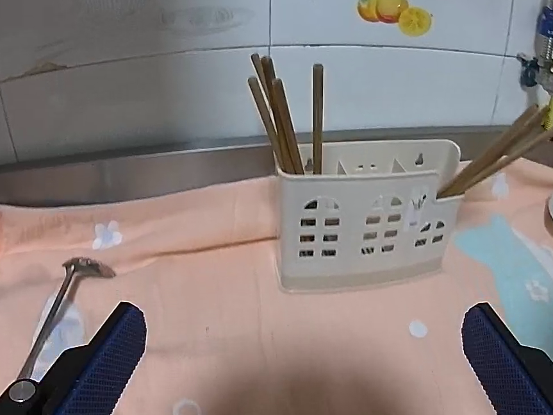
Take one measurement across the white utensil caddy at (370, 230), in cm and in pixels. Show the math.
Actual size ≈ 15.2 cm
Edge pixels: (368, 141), (372, 284)
Size in the image = √((372 - 368)² + (284 - 141)²) = 143 px
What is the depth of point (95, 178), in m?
0.418
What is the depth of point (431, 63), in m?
0.468
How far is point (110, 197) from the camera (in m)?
0.434
